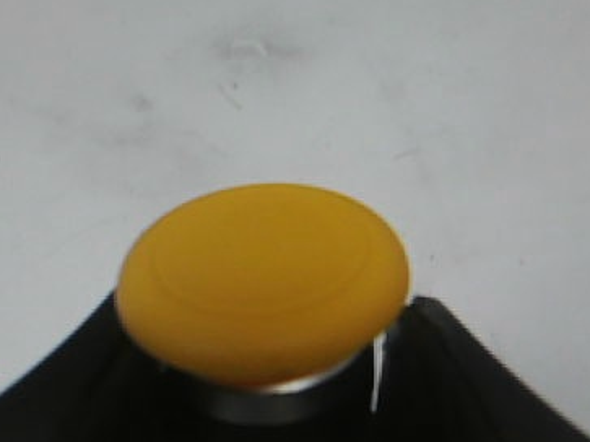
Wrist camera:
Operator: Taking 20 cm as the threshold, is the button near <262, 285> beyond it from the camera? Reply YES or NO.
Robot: NO
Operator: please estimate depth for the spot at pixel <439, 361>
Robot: The camera is 10.2 cm from the spot at pixel <439, 361>.
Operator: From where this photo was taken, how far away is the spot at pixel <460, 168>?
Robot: It's roughly 27.0 cm from the lens.
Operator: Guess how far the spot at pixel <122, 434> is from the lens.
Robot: I'd estimate 9.6 cm.
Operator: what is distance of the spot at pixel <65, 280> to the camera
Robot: Its depth is about 24.4 cm.
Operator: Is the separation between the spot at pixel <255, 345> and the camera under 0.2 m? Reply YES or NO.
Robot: YES
